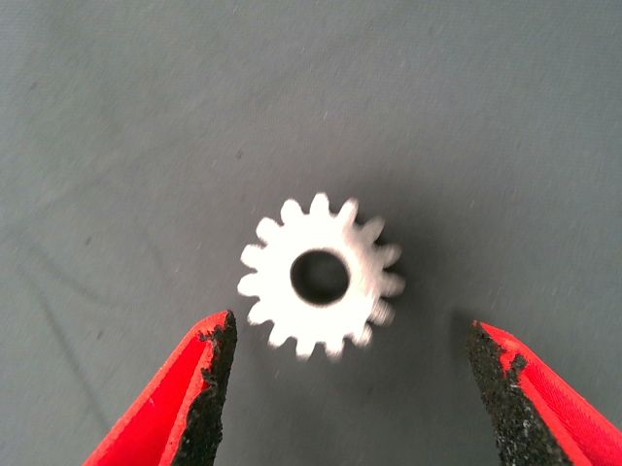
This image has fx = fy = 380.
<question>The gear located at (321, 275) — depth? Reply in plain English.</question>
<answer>From where the picture was taken, the gear located at (321, 275) is about 117 mm away.</answer>
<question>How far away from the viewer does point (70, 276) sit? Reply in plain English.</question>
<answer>The distance from the camera to point (70, 276) is 126 mm.</answer>
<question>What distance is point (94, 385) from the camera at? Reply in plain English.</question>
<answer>Measured from the camera, point (94, 385) is 125 mm away.</answer>
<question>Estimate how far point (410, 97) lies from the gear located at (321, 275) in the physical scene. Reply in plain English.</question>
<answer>Measured in 3D, the distance from the gear located at (321, 275) to point (410, 97) is 62 mm.</answer>
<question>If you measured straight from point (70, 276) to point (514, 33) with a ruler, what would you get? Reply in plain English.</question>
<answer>Point (514, 33) lies at a distance from point (70, 276) of about 162 mm.</answer>
